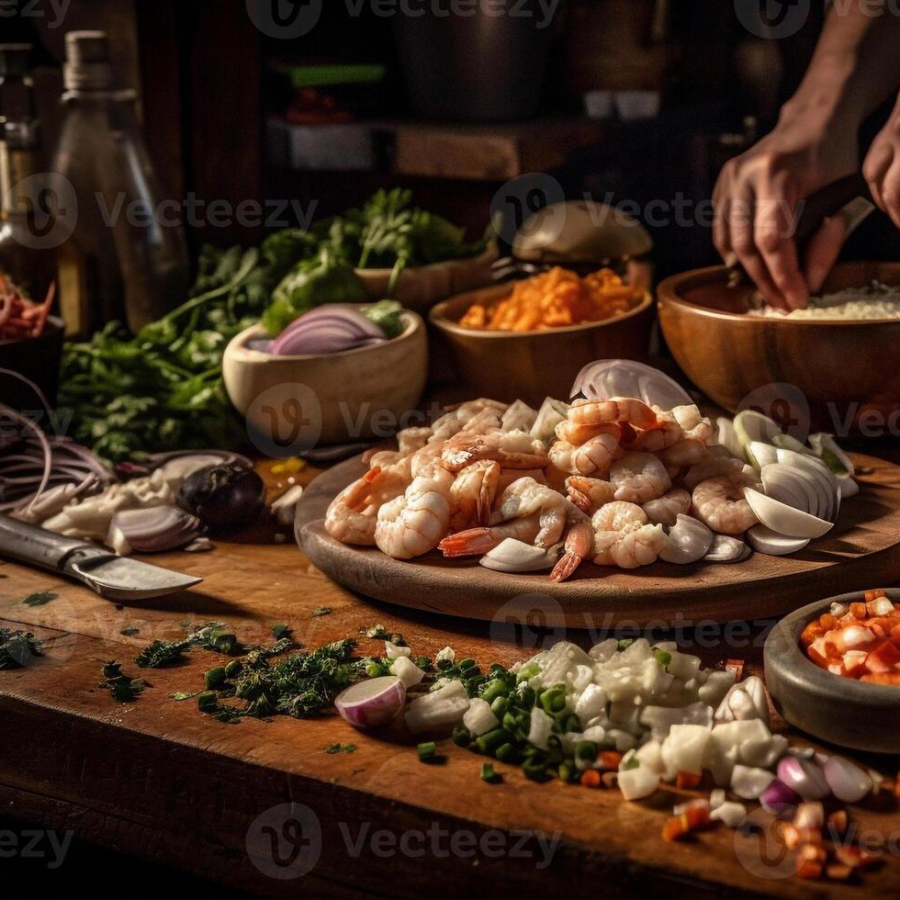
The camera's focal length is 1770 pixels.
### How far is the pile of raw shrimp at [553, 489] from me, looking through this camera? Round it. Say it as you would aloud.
one hundred centimetres

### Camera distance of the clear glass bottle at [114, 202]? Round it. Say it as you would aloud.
one hundred thirty-seven centimetres

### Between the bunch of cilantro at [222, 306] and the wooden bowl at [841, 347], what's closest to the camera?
the wooden bowl

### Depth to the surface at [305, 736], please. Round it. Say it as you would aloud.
eighty-five centimetres

